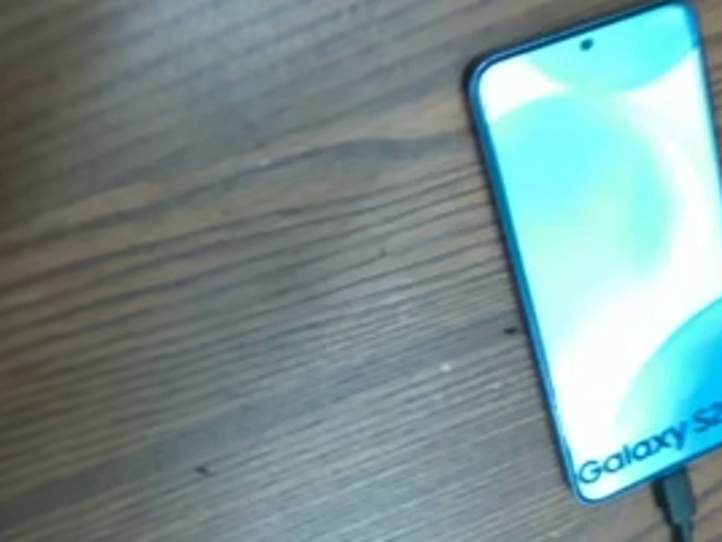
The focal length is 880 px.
**Distance of point column 437, row 284 from the lens?**
Looks like 26.9 cm.

**closer one? point column 588, row 413 / point column 502, row 114**
It's point column 502, row 114.

**What distance is point column 189, row 146 from the camera at?**
Close to 23.8 cm.

**need distance point column 122, row 416 to point column 437, row 284**
Approximately 9.9 cm.

**I'd like the distance from the camera to point column 136, row 467.**
26.2 cm from the camera.

**Estimate the camera's range to point column 122, row 416.**
25.6 cm.

